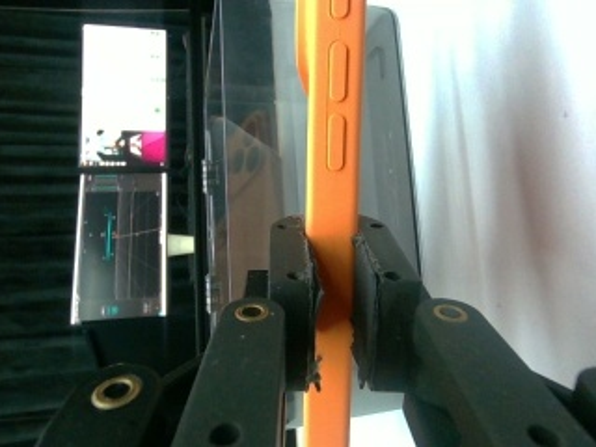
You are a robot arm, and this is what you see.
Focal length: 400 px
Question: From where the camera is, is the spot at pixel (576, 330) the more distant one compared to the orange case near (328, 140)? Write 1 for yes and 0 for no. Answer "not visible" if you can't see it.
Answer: 1

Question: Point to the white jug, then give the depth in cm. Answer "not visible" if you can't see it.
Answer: not visible

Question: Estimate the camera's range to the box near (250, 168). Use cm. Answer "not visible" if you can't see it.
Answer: 18.7

